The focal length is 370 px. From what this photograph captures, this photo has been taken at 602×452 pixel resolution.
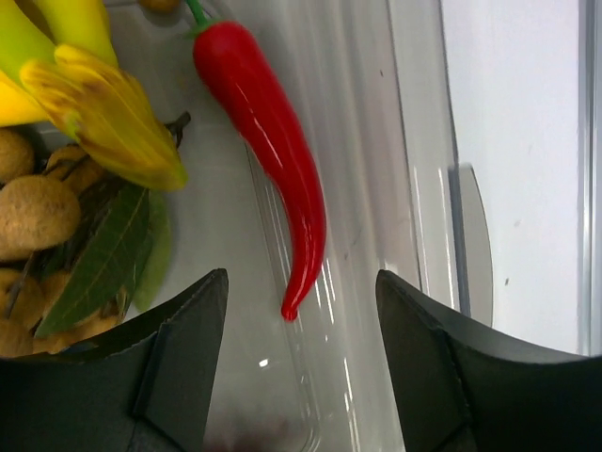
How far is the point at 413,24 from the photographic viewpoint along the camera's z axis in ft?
0.683

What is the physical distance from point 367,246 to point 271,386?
0.108 metres

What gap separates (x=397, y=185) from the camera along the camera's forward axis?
225 millimetres

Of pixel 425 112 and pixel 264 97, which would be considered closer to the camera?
pixel 264 97

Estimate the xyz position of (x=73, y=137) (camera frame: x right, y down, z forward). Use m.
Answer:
(-0.067, -0.027, 0.106)

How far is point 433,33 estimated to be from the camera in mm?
213

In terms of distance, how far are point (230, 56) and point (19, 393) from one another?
15.1cm

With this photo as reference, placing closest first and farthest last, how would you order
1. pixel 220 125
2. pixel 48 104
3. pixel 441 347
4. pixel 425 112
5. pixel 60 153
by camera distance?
pixel 441 347, pixel 48 104, pixel 60 153, pixel 220 125, pixel 425 112

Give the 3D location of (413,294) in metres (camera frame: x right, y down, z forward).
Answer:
(0.033, 0.019, 0.111)

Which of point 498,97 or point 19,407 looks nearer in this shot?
point 19,407

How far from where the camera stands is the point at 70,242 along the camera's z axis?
0.133 m

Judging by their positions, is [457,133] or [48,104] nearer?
[48,104]

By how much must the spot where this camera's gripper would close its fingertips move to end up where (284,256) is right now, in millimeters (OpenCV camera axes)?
(-10, -4, 69)

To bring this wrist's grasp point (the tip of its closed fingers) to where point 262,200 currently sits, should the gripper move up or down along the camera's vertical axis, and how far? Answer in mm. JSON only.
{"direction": "up", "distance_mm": 36}

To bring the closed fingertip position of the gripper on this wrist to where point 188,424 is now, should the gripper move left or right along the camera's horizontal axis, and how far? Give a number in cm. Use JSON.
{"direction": "left", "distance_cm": 3.0}

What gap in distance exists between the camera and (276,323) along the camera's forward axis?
0.740 ft

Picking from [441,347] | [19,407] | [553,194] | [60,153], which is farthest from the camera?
[553,194]

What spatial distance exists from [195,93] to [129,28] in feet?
0.137

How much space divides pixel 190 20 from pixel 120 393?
181 millimetres

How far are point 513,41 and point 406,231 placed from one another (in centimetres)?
13.5

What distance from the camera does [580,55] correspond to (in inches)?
9.46

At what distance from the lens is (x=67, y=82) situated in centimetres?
10.2

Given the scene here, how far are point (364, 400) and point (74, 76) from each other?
241 mm

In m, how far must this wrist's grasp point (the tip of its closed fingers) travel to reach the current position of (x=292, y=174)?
0.057

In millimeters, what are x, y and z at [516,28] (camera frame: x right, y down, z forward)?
(132, -125, 227)

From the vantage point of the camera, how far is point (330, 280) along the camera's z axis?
0.226m

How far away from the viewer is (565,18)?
233 millimetres
